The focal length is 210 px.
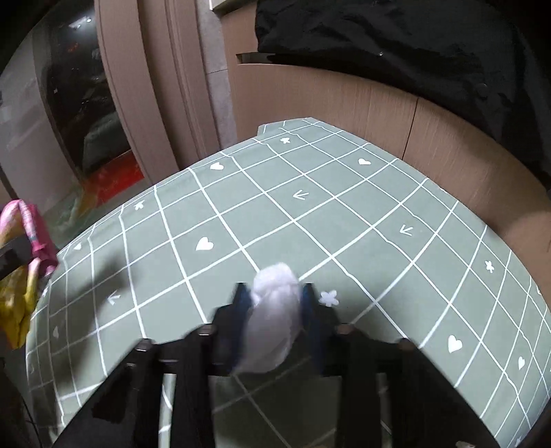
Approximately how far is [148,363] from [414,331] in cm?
14.9

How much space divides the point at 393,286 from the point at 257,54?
47.7cm

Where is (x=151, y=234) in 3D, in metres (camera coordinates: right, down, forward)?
(-0.116, 0.001, 0.177)

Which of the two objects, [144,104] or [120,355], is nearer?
[120,355]

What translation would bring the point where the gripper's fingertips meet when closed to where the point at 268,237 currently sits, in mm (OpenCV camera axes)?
(-5, -33, 37)

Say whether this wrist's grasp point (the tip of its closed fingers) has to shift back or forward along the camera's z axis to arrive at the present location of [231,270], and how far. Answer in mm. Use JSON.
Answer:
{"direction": "forward", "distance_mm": 21}

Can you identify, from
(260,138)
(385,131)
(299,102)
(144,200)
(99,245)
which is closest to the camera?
(99,245)

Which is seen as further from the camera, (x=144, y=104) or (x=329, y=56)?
(x=144, y=104)

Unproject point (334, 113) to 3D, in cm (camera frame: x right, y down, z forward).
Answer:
(9.4, -18.6, 28.4)

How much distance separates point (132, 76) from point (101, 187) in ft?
4.174

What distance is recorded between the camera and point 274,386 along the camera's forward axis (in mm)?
98

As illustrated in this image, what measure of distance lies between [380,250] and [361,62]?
8.94 inches

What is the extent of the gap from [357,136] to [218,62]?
43.5cm

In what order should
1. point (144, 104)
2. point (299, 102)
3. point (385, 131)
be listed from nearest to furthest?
point (385, 131) → point (299, 102) → point (144, 104)

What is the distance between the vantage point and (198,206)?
0.195m

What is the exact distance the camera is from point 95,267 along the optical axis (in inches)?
6.09

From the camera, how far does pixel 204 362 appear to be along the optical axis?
0.197ft

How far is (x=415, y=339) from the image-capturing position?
0.104 meters

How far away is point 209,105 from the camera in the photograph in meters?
0.489

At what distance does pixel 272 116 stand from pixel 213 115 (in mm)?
212

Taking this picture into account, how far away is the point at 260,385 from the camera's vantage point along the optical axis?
3.87 inches

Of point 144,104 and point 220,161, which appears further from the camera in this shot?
point 144,104

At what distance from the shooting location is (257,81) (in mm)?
387

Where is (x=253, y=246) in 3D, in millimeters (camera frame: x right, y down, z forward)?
(-16, 10, 163)

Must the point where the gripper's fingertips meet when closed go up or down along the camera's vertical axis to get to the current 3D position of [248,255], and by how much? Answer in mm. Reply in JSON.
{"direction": "up", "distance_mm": 20}

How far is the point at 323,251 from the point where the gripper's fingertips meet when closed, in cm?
4.9

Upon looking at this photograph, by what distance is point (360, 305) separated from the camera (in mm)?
125
